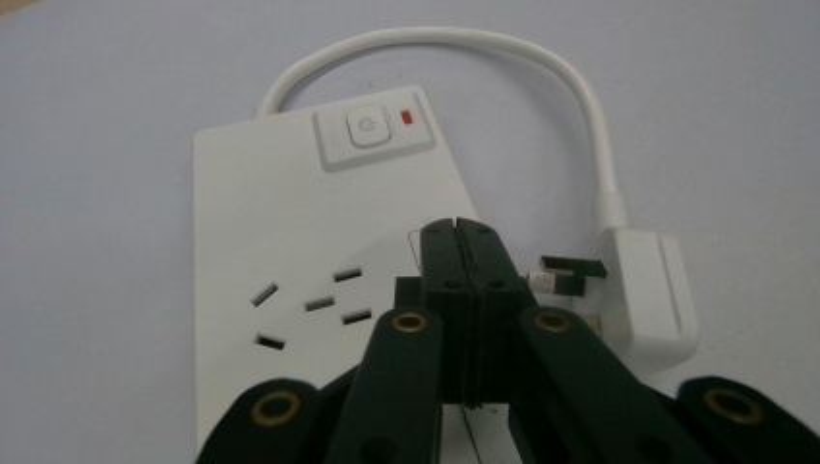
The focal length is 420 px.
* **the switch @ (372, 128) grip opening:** 0.5 inches
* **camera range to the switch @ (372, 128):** 5.6 inches
